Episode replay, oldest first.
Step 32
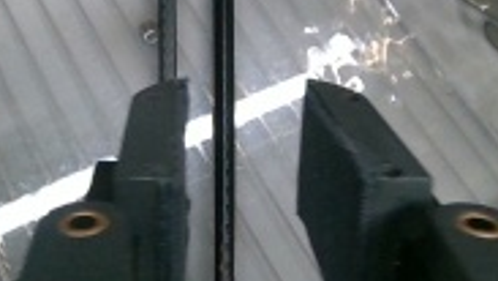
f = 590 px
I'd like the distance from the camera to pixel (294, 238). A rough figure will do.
roughly 166 mm
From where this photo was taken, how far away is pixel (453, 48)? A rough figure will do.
roughly 186 mm
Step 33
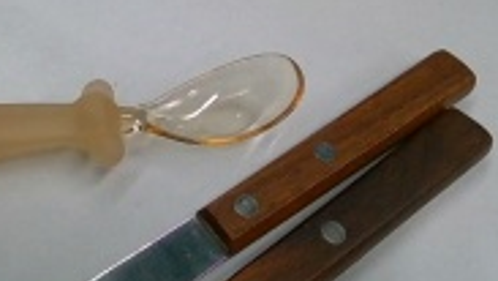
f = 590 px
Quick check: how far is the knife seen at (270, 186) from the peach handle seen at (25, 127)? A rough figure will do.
roughly 63 mm
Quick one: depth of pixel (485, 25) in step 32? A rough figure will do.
roughly 172 mm
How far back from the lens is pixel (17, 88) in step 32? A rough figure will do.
roughly 168 mm
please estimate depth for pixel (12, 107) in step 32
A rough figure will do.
roughly 166 mm
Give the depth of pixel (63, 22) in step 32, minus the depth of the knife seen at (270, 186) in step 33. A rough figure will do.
28 mm
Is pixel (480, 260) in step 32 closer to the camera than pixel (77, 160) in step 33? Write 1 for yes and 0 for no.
1
